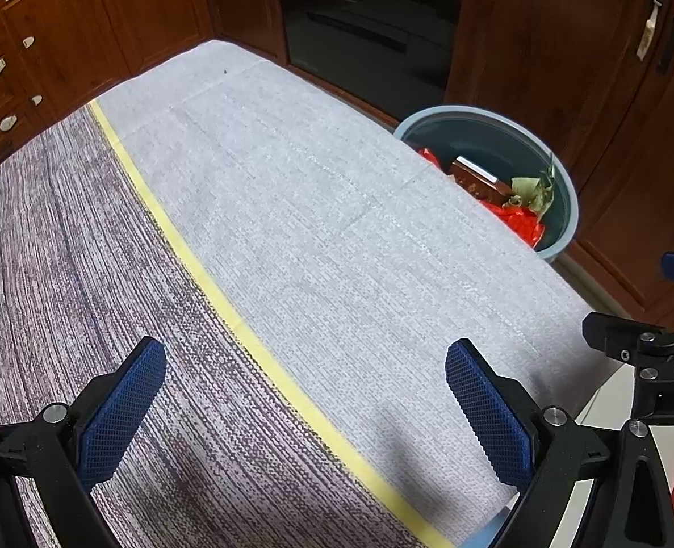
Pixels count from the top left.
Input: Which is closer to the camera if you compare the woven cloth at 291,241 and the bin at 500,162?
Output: The woven cloth
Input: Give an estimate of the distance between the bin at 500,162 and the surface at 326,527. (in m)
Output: Roughly 0.455 m
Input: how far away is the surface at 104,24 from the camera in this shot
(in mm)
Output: Roughly 795 mm
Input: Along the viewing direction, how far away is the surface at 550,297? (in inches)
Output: Roughly 8.3 in
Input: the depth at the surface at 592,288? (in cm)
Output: Roughly 70.2 cm
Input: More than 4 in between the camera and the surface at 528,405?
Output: No
